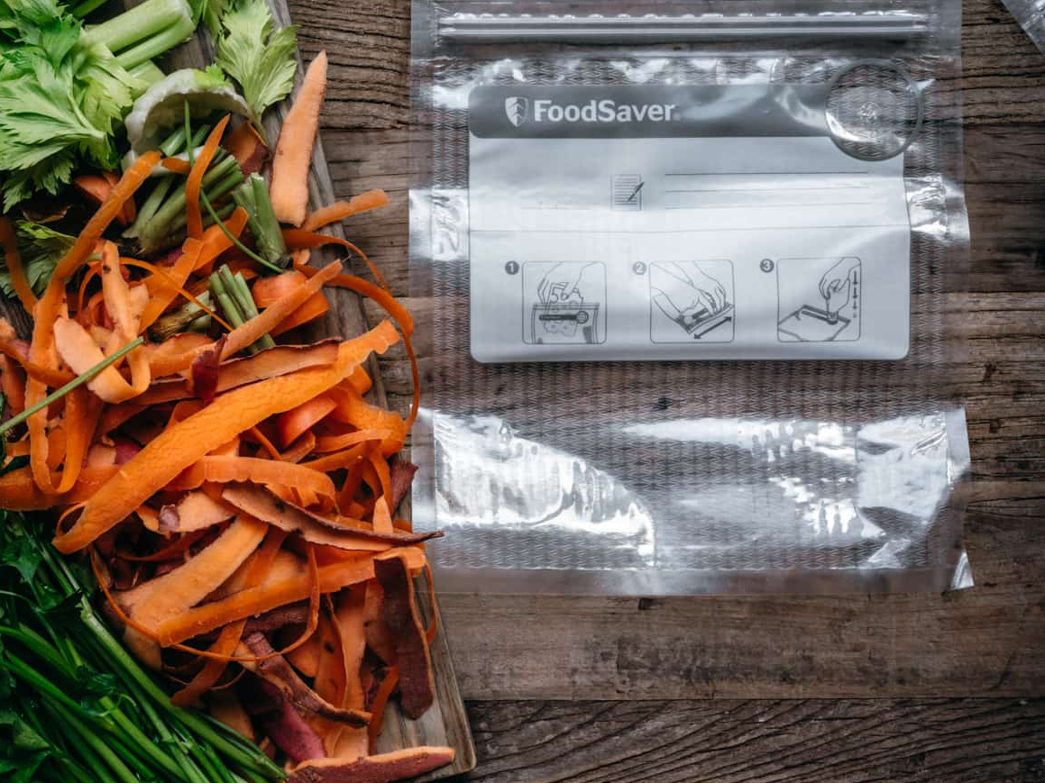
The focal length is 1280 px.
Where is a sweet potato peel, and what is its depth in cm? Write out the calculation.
Location: (318, 526)
Edges: (221, 496), (440, 535)
Size in the image = √((440 - 221)² + (535 - 496)²) = 222 px
Physical size ≈ 7.8 cm
Distance = focal length · physical size / size in the image = 1280 · 7.8 / 222 = 45.0 cm
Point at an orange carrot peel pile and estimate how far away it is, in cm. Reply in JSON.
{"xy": [239, 495], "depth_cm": 45.2}
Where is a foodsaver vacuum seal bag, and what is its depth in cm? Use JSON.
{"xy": [688, 286], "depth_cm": 50.0}
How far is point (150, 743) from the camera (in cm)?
45.0
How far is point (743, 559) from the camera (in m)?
0.503
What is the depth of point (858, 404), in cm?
50.7
